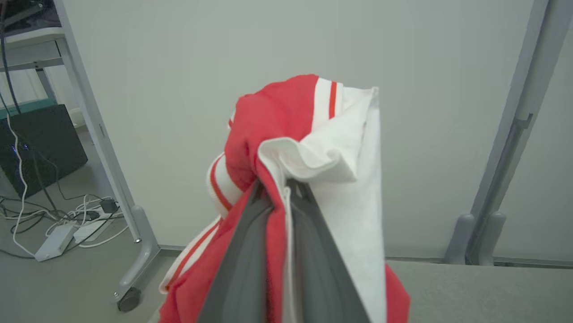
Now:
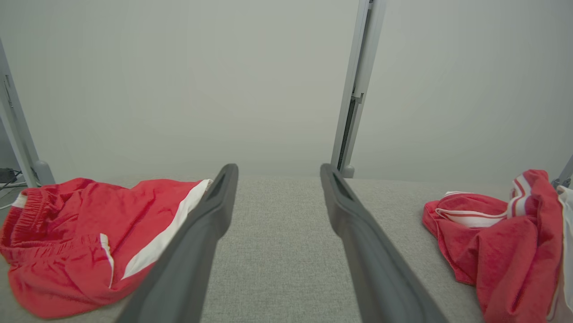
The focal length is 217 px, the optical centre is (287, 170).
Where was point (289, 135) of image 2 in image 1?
[405, 175]
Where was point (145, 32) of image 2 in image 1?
[232, 69]
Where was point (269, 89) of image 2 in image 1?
[381, 120]
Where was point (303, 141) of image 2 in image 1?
[424, 182]
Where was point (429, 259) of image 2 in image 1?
out of view
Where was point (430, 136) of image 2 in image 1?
out of view
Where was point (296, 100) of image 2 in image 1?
[418, 132]
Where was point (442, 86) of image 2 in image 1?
out of view
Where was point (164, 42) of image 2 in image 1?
[253, 77]
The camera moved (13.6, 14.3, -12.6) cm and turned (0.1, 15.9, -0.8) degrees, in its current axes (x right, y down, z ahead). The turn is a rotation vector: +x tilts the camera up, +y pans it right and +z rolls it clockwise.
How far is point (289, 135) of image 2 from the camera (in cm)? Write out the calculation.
Same point in image 1: (405, 175)
Lens distortion: small
With the camera's turn undone = (405, 175) rotated by (-0.1, -15.9, 0.8) degrees = (336, 176)
Parallax in x = 336 - 289 = 47 px
Pixels from centre = 336 - 287 = 49 px
Depth = (focal length * move right - pixels from centre * move ahead) / parallax = (217 * 13.6 - 49 * (-12.6)) / 47 = (2951.2 - (-617.4)) / 47 = 3568.6 / 47 = 75.9 cm
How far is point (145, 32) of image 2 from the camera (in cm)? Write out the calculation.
Same point in image 1: (232, 69)
Lens distortion: too large to triangulate
Estimated depth: about 61.2 cm
